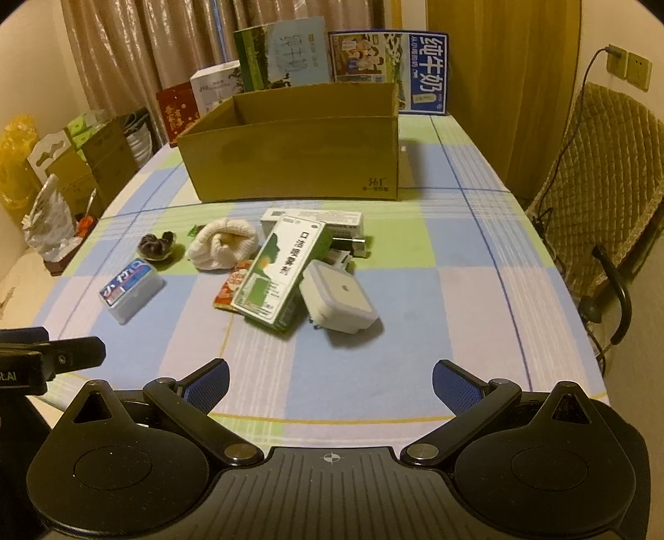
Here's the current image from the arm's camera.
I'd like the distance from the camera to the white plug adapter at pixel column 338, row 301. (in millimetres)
257
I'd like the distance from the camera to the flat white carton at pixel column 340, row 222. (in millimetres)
353
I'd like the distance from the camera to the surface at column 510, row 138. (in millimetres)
775
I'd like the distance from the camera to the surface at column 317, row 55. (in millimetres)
553
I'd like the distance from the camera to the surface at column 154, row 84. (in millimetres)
1244
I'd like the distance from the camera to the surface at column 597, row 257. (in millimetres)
362
